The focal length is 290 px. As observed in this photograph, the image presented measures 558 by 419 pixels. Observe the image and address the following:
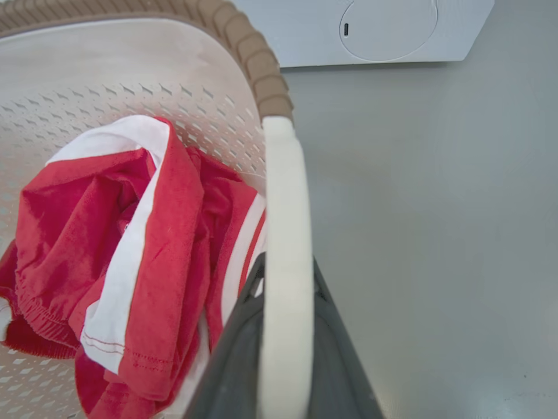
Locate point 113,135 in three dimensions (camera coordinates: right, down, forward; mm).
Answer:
(-100, -44, 169)

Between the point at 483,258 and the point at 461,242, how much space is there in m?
0.029

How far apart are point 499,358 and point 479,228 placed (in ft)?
0.494

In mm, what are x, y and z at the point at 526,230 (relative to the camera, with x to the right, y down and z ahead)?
(284, 24, 316)

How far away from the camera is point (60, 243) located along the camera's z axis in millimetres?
159

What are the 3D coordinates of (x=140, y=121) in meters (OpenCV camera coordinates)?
(-0.081, -0.051, 0.163)

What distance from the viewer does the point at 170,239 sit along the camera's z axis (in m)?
0.137

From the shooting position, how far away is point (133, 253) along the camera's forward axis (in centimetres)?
13.2

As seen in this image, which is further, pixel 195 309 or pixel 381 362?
pixel 381 362

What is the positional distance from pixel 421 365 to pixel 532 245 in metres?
0.190

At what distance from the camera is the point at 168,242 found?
0.448 ft

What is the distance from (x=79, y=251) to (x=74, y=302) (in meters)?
0.033

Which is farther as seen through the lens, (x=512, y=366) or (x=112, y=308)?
(x=512, y=366)

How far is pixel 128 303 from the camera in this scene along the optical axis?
0.423 feet

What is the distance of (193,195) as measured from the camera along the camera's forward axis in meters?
0.149

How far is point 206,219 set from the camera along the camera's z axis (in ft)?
0.522

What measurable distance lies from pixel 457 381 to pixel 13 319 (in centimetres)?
42.9

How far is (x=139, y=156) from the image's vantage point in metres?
0.168

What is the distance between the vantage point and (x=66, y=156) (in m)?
0.170

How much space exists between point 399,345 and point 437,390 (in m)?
0.063
